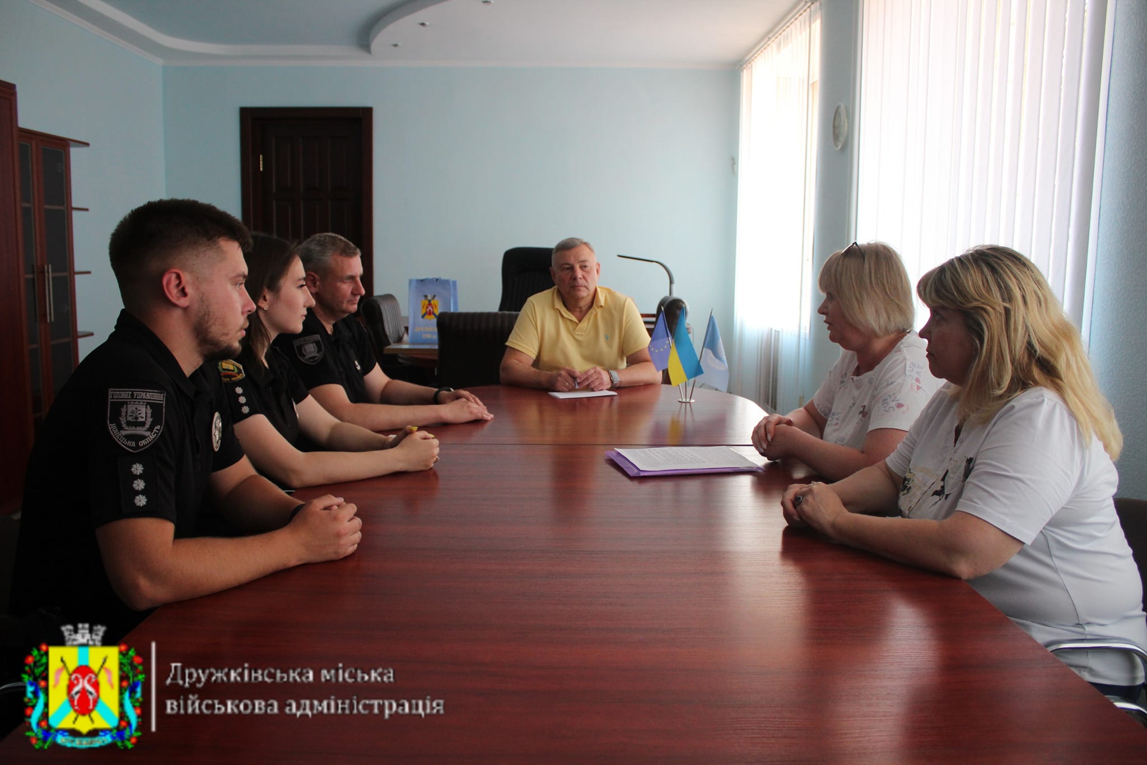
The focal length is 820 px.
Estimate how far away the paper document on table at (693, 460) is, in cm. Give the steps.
Edge pixels: (606, 452), (761, 470)
Real span ≈ 35.8 cm
Span in pixels = √((761 - 606)² + (470 - 452)²) = 156 px
Distance = focal length · real span / span in pixels = 820 · 35.8 / 156 = 188.2 cm
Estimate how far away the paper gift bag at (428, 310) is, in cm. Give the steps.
Edge pixels: (433, 277), (433, 344)
Real span ≈ 37.3 cm
Span in pixels = 344 - 277 = 67 px
Distance = focal length · real span / span in pixels = 820 · 37.3 / 67 = 456.5 cm
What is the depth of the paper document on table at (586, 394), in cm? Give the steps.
Edge pixels: (551, 395), (616, 392)
Real span ≈ 24.0 cm
Span in pixels = √((616 - 551)² + (395 - 392)²) = 65 px
Distance = focal length · real span / span in pixels = 820 · 24.0 / 65 = 302.8 cm
